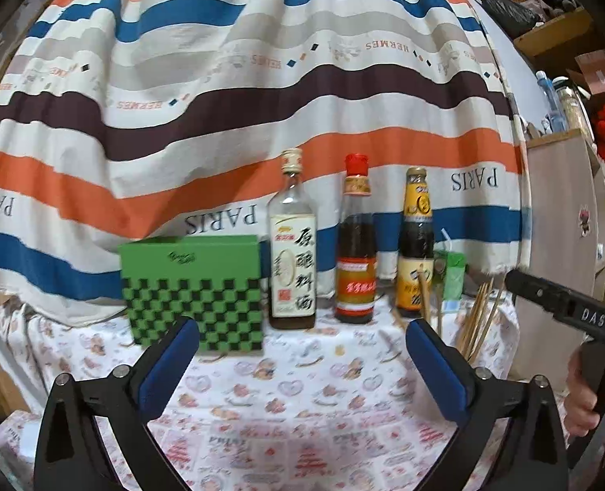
Judging by depth only, is the point at (x=165, y=189) nearer to the viewer than the point at (x=347, y=302)? Return JSON. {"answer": true}
How far does the camera sit from the point at (x=347, y=248) (centimeters)? Return JSON. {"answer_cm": 35.2}
Depth reading at the point at (x=191, y=100) (centimeters)? Return JSON. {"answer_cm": 27.7}
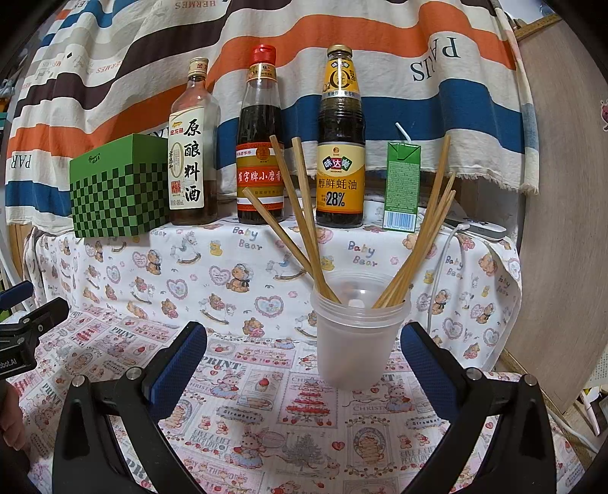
Judging by depth only, is the point at (x=116, y=344) nearer to the viewer than the point at (x=163, y=108)? Return JSON. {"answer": true}
How far does the camera sit from the point at (x=389, y=163) (centimeters)? Return JSON. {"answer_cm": 24.3}
Depth reading at the point at (x=380, y=218) (centimeters)? Return JSON. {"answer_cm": 33.0}
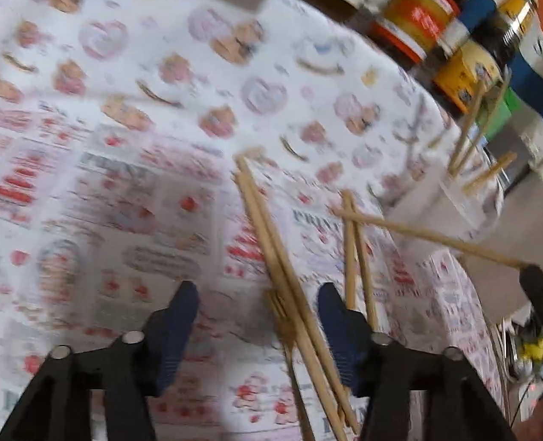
Judging by depth only, is the point at (x=332, y=211) nearer to the viewer than the point at (x=115, y=241)? Return JSON. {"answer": false}
How far does the camera sit from the point at (x=62, y=117) (centimeters)? Return JSON. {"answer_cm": 15.3}
Depth reading at the point at (x=83, y=280) (centimeters)? Return JSON. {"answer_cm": 10.8}
